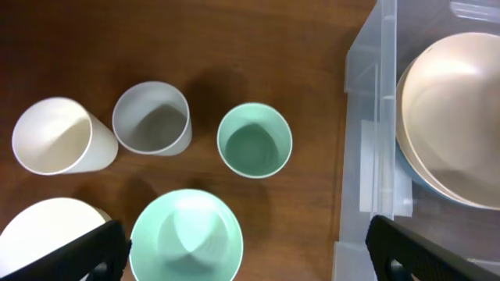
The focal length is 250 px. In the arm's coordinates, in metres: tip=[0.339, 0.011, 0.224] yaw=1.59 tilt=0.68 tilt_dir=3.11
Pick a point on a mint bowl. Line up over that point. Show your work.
Mint bowl: at (186, 236)
Where the gripper would land: (241, 208)
Error right in the image ~ -0.069 m
Error up in the image ~ -0.035 m
Image right, in the arm's axes = (cos(yaw), sin(yaw)) = (cos(1.59), sin(1.59)) = (-0.019, 1.000)
Image up, in the arm's axes = (-sin(yaw), cos(yaw)) = (-1.000, -0.019)
Move = error right * image right + error up * image up = -0.069 * (-0.019, 1.000) + (-0.035) * (-1.000, -0.019) = (0.036, -0.068) m
Goal = tip + move = (0.339, 0.011) + (0.036, -0.068) = (0.375, -0.057) m
Length of the move = sqrt(0.036**2 + (-0.068)**2) = 0.077 m
Already lined up (within 0.02 m)? 0.077 >= 0.02, so no
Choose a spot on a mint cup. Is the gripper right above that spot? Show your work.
Mint cup: at (254, 140)
Where the gripper would land: (241, 208)
Error right in the image ~ 0.015 m
Error up in the image ~ 0.088 m
Image right, in the arm's axes = (cos(yaw), sin(yaw)) = (cos(1.59), sin(1.59)) = (-0.019, 1.000)
Image up, in the arm's axes = (-sin(yaw), cos(yaw)) = (-1.000, -0.019)
Move = error right * image right + error up * image up = 0.015 * (-0.019, 1.000) + 0.088 * (-1.000, -0.019) = (-0.088, 0.013) m
Goal = tip + move = (0.339, 0.011) + (-0.088, 0.013) = (0.251, 0.024) m
Length of the move = sqrt((-0.088)**2 + 0.013**2) = 0.089 m
Lined up (within 0.02 m)? 0.089 >= 0.02, so no
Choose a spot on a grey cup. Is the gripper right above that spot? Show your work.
Grey cup: at (152, 118)
Where the gripper would land: (241, 208)
Error right in the image ~ -0.116 m
Error up in the image ~ 0.110 m
Image right, in the arm's axes = (cos(yaw), sin(yaw)) = (cos(1.59), sin(1.59)) = (-0.019, 1.000)
Image up, in the arm's axes = (-sin(yaw), cos(yaw)) = (-1.000, -0.019)
Move = error right * image right + error up * image up = -0.116 * (-0.019, 1.000) + 0.110 * (-1.000, -0.019) = (-0.108, -0.118) m
Goal = tip + move = (0.339, 0.011) + (-0.108, -0.118) = (0.231, -0.107) m
Length of the move = sqrt((-0.108)**2 + (-0.118)**2) = 0.160 m
Lined up (within 0.02 m)? 0.160 >= 0.02, so no
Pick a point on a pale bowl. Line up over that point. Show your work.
Pale bowl: at (43, 233)
Where the gripper would land: (241, 208)
Error right in the image ~ -0.229 m
Error up in the image ~ -0.031 m
Image right, in the arm's axes = (cos(yaw), sin(yaw)) = (cos(1.59), sin(1.59)) = (-0.019, 1.000)
Image up, in the arm's axes = (-sin(yaw), cos(yaw)) = (-1.000, -0.019)
Move = error right * image right + error up * image up = -0.229 * (-0.019, 1.000) + (-0.031) * (-1.000, -0.019) = (0.035, -0.228) m
Goal = tip + move = (0.339, 0.011) + (0.035, -0.228) = (0.374, -0.217) m
Length of the move = sqrt(0.035**2 + (-0.228)**2) = 0.231 m
Already lined up (within 0.02 m)? 0.231 >= 0.02, so no
